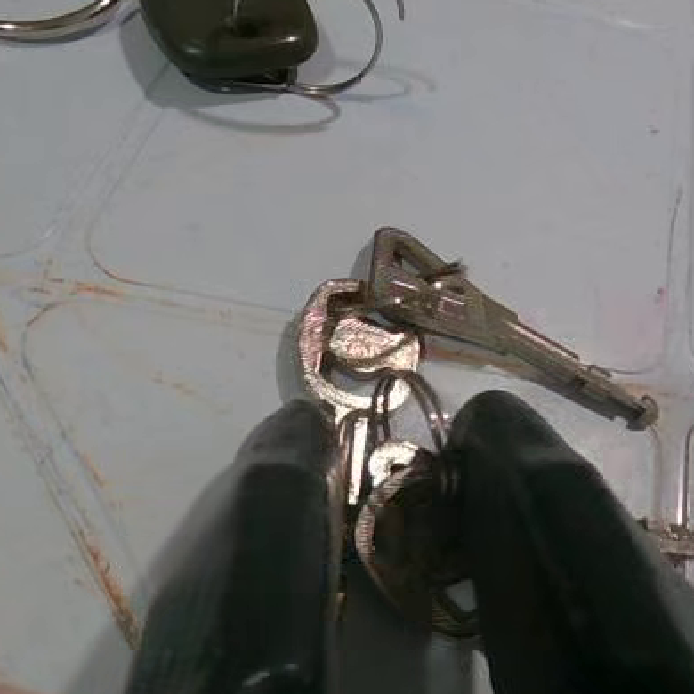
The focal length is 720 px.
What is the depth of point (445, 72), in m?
0.157
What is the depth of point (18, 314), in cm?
11.2
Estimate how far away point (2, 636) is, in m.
0.091
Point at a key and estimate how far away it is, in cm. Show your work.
Location: (258, 47)
Edge pixels: (150, 29), (315, 29)
Span in the image = 315 − 150 = 165 px
Physical span ≈ 3.2 cm
Depth = focal length × physical span ÷ span in the image = 720 × 3.2 ÷ 165 = 14.0 cm
